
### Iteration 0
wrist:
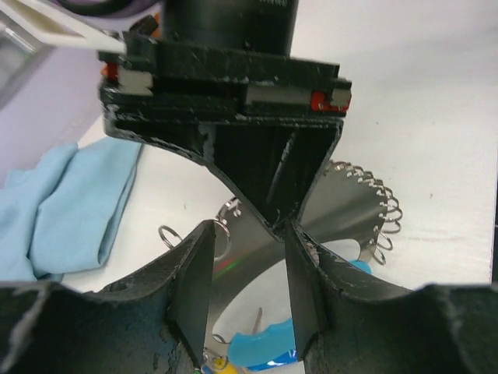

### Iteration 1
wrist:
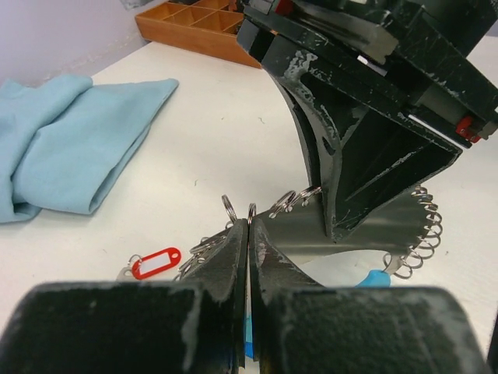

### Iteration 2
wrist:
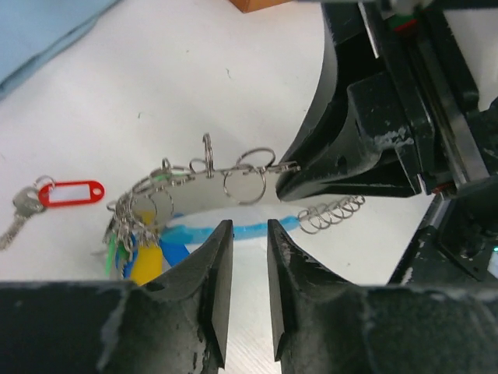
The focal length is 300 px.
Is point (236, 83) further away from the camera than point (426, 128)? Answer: Yes
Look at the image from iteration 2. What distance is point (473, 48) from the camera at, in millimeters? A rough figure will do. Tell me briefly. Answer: Point (473, 48) lies at roughly 71 mm from the camera.
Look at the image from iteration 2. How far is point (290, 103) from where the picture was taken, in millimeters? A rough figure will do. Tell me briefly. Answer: The depth of point (290, 103) is 404 mm.
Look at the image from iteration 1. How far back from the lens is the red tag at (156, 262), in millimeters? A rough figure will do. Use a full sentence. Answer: Looking through the camera, the red tag at (156, 262) is about 295 mm away.
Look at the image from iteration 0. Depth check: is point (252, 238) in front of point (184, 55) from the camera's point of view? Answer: No
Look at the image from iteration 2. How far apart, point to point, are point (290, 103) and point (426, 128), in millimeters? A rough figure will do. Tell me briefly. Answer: The straight-line distance between point (290, 103) and point (426, 128) is 340 mm.
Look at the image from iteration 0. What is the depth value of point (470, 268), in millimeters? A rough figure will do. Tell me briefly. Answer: From the lens, point (470, 268) is about 214 mm away.
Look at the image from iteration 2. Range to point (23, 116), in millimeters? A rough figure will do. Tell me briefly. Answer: The camera sees point (23, 116) at a depth of 272 mm.
